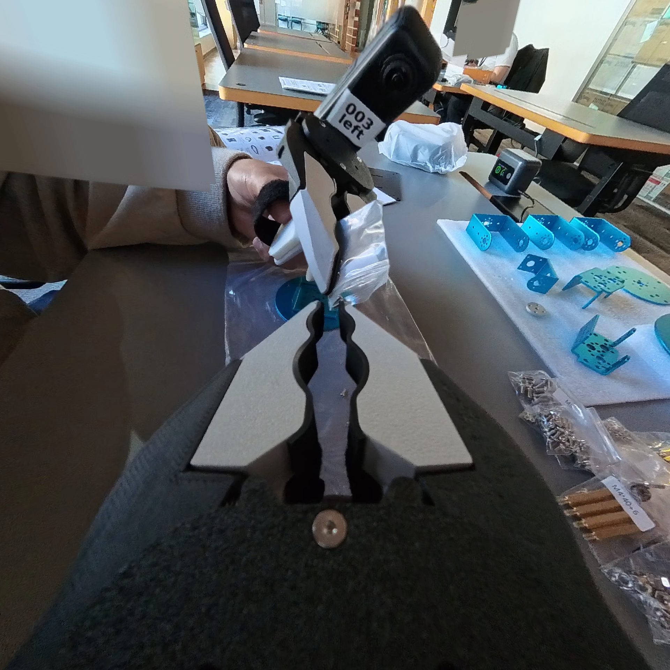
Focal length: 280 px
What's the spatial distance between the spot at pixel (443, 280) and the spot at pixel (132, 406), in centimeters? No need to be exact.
Roughly 32 centimeters
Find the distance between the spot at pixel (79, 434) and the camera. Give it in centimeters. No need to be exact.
Roughly 18 centimeters
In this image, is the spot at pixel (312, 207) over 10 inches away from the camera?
Nope
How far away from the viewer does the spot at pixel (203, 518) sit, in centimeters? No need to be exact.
Roughly 5 centimeters
